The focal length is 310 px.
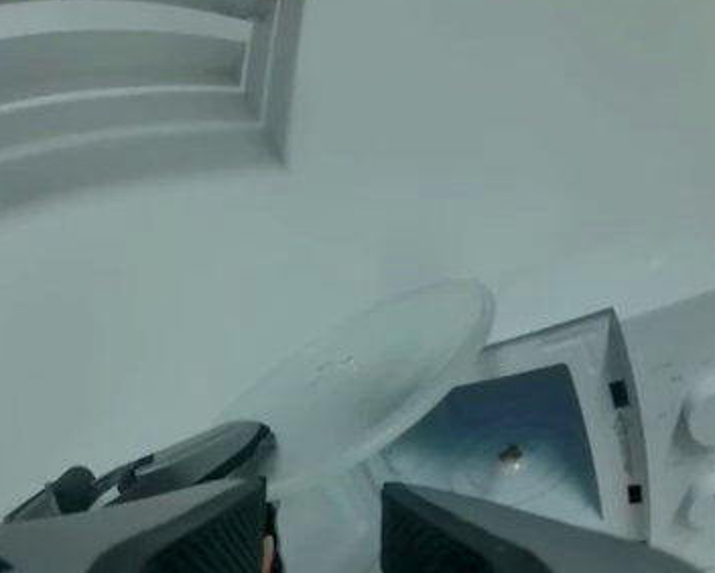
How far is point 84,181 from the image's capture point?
510 mm

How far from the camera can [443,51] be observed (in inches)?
20.38

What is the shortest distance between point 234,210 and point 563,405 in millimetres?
806

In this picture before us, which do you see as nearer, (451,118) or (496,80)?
(496,80)

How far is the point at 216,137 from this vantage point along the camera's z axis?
793mm

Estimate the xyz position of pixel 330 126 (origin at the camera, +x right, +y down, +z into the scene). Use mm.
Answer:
(-63, -404, 744)

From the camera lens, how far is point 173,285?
1.852 feet

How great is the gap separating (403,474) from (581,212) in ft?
1.66

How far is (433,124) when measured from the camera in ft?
1.89

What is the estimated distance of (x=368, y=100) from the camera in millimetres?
654

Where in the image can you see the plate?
(362,370)

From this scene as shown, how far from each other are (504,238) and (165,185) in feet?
2.42

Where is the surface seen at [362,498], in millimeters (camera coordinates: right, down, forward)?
(13, 286, 358)

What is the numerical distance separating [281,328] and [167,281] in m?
0.27

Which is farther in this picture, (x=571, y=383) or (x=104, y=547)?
(x=571, y=383)

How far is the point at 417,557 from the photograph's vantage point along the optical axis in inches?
2.79

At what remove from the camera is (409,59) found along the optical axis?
0.56 metres

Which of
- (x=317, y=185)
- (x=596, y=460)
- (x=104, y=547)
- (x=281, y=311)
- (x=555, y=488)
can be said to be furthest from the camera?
(x=317, y=185)
